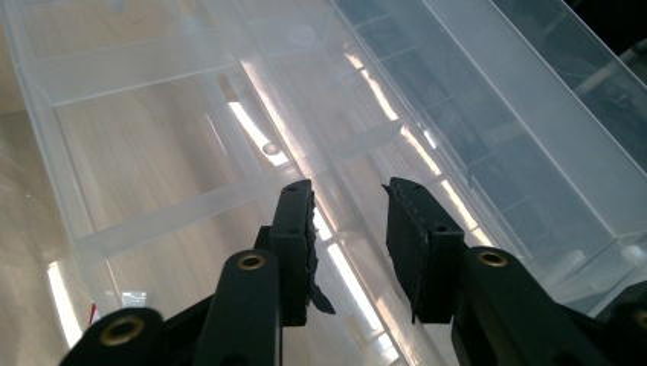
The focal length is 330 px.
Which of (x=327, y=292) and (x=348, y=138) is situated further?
(x=348, y=138)

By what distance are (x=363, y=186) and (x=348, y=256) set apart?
68 mm

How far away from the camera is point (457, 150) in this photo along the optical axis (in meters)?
0.353

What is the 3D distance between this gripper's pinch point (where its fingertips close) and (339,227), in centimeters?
18.5

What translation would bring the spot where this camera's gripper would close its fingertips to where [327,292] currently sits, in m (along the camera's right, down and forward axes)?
(-0.005, 0.082, 0.157)

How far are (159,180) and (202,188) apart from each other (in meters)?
0.035

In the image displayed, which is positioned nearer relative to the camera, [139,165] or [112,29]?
[139,165]

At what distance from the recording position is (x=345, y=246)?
0.947 feet

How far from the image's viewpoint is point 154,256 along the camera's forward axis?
9.85 inches

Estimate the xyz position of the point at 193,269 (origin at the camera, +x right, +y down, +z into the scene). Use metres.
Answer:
(-0.099, 0.066, 0.253)

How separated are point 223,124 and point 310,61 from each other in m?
0.126

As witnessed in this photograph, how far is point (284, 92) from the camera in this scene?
1.115 ft

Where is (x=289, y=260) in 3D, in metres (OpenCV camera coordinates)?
(-0.008, 0.017, 0.075)

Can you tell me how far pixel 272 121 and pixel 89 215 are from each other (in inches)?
6.72

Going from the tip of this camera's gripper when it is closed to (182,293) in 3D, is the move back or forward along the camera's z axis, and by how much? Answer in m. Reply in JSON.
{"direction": "forward", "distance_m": 0.132}

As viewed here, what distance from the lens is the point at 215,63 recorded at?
33.8 centimetres

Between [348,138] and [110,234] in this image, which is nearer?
[110,234]

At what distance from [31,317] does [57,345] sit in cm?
2.6

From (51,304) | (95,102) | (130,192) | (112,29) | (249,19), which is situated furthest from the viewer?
(249,19)

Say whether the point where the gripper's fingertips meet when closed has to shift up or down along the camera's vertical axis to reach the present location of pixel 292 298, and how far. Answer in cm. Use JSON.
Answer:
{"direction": "down", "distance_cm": 2.0}

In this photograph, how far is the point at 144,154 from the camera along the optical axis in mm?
281

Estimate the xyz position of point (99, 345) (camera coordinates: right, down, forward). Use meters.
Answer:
(-0.035, 0.025, 0.051)

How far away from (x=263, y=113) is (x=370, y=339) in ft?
0.732

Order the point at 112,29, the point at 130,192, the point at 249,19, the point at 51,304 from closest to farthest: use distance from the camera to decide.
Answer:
the point at 51,304 < the point at 130,192 < the point at 112,29 < the point at 249,19

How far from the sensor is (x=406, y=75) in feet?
1.262

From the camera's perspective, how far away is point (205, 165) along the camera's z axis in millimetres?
289

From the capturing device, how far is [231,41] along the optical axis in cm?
35.4
